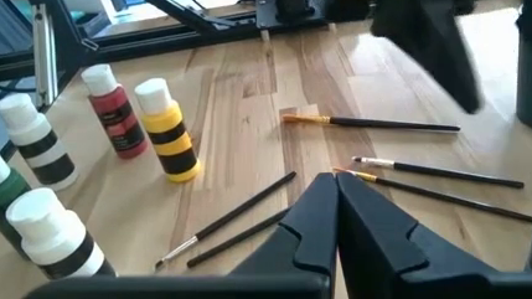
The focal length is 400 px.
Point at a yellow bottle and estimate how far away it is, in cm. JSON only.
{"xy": [161, 112], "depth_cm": 34.5}
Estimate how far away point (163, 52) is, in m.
0.65
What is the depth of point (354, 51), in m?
0.56
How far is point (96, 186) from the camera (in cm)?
39.8
